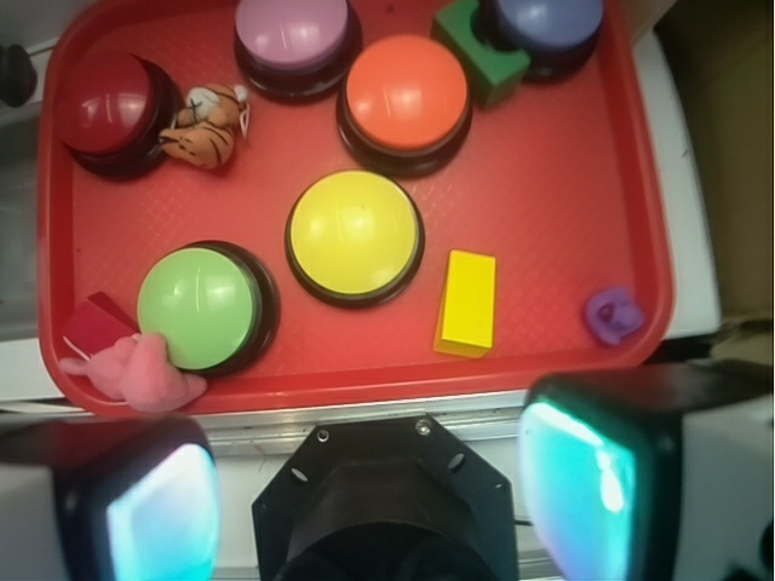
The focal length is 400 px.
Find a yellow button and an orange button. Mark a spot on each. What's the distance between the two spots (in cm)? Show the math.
Yellow button: at (354, 236), depth ≈ 22.6 cm
Orange button: at (407, 90), depth ≈ 22.9 cm
Offset in the image plane ≈ 9.1 cm
Depth offset = 22.9 - 22.6 = 0.3 cm
Straight-line distance = sqrt(offset in the image plane^2 + depth offset^2) = sqrt(9.1^2 + 0.3^2) = 9.1 cm
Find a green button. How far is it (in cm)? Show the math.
Pixel: (200, 299)
Edges: (157, 264), (240, 347)
Span in the image = sqrt((240 - 157)^2 + (347 - 264)^2) = 117 px
Actual span ≈ 6.9 cm
Distance = focal length * actual span / span in the image = 400 * 6.9 / 117 = 23.6 cm
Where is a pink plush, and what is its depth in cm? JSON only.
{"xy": [133, 372], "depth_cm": 21.5}
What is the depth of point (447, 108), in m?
0.231
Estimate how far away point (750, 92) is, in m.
0.222
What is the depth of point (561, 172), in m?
0.263
